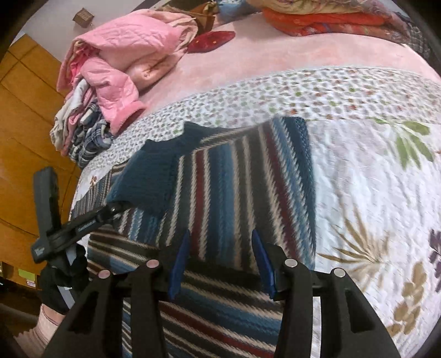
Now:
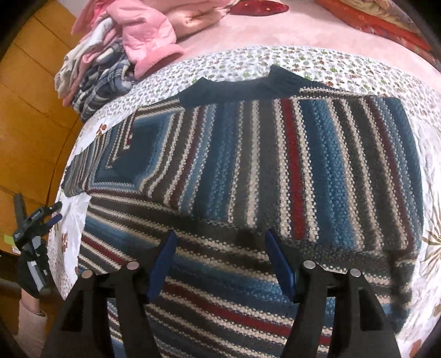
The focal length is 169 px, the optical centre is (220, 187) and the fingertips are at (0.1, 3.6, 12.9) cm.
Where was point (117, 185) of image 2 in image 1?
[108, 227]
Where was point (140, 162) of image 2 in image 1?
[120, 208]
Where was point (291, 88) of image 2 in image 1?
[195, 141]
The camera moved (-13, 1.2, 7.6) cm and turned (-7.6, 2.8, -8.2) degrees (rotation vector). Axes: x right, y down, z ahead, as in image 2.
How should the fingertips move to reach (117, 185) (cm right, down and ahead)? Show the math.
In image 1: (108, 227)
Lens distortion: too large to triangulate
Depth ≈ 23.9 cm
Right of the camera ≈ -17.0 cm
Down from the camera ≈ -0.3 cm
From the fingertips = (right, down, depth) - fingertips = (-17.0, -0.3, 23.9) - (0.1, 3.6, 12.9) = (-17.1, -3.9, 11.0) cm
Between the fingers? no
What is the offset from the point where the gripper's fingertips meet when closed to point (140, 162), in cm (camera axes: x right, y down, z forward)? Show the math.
In image 1: (120, 208)
Lens distortion: too large to triangulate
Depth ≈ 23.5 cm
Right of the camera ≈ -12.3 cm
Down from the camera ≈ -3.9 cm
From the fingertips = (right, down, depth) - fingertips = (-12.3, -3.9, 23.5) - (0.1, 3.6, 12.9) = (-12.4, -7.5, 10.6) cm
Between the fingers? no
